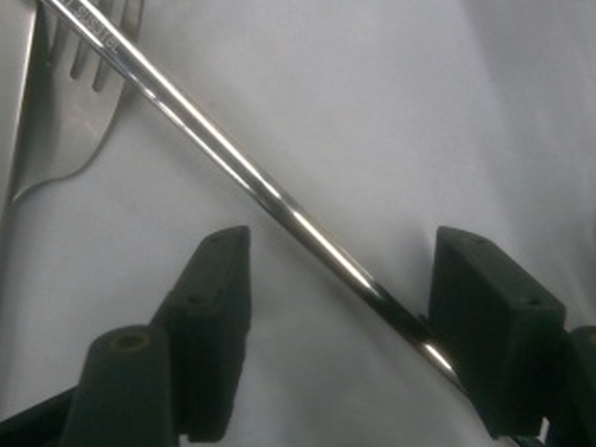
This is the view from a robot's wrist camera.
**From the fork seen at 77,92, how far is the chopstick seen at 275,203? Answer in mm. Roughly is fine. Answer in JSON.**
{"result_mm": 53}

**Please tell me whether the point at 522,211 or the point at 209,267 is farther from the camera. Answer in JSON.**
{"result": "point at 522,211"}

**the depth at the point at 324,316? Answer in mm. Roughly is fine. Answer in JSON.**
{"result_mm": 110}

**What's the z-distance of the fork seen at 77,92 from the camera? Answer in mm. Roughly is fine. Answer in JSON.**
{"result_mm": 108}

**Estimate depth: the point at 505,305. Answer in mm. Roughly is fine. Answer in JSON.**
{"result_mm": 69}

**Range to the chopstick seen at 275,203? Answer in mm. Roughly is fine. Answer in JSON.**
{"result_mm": 111}

